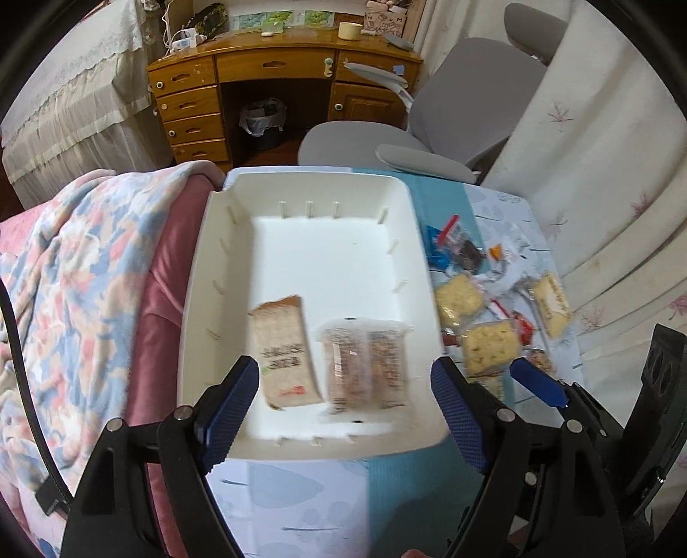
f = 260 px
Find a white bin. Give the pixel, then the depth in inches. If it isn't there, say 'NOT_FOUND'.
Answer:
(202, 295), 10 in
